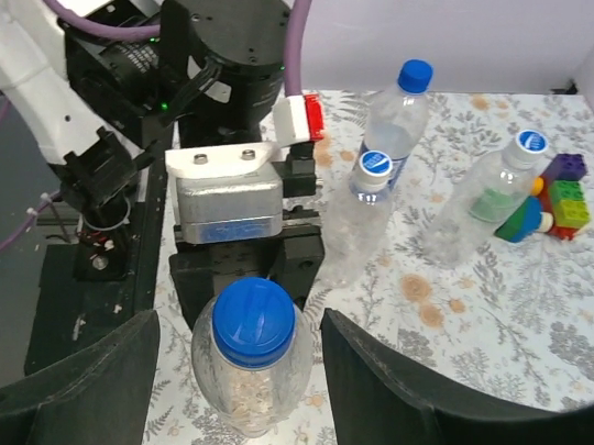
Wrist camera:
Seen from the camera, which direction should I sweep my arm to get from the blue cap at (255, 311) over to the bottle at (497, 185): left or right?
right
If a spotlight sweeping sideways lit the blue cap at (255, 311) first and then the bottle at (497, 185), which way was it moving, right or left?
right
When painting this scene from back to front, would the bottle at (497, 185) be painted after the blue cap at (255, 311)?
no
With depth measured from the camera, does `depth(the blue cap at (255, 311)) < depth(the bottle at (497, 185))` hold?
yes
